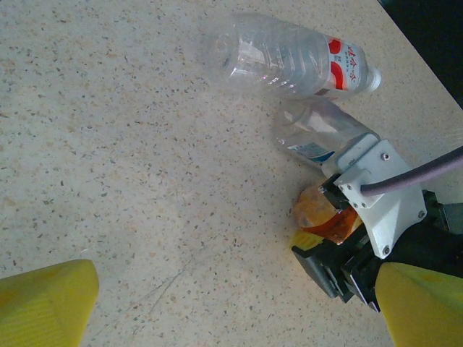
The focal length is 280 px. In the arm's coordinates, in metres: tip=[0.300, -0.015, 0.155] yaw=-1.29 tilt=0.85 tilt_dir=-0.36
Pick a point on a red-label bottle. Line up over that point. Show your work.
Red-label bottle: at (289, 58)
Spot straight below the gripper: (128, 245)
Offset right in the picture ≈ 0.113 m
Offset up in the picture ≈ 0.162 m
Picture right, in the arm's axes = (cos(yaw), sin(yaw)) = (cos(-1.29), sin(-1.29)) = (0.277, -0.961)
Picture up, in the arm's axes = (-sin(yaw), cos(yaw)) = (0.961, 0.277)
Move = offset right × picture right + offset up × picture up = 0.113 × (0.277, -0.961) + 0.162 × (0.961, 0.277) = (0.187, -0.064) m
Goal = tip + move = (0.300, -0.015) + (0.187, -0.064) = (0.487, -0.079) m
Distance to move = √(0.187² + (-0.064)²) = 0.198 m
Lined up before the move (within 0.02 m)? 0.198 ≥ 0.02, so no
